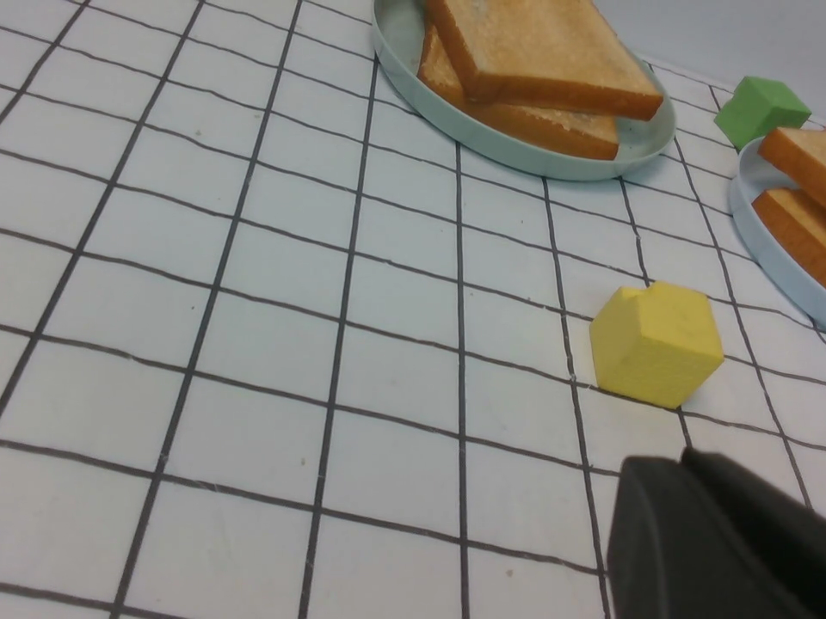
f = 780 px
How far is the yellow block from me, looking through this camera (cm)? 28.8cm
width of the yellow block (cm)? 5.3cm
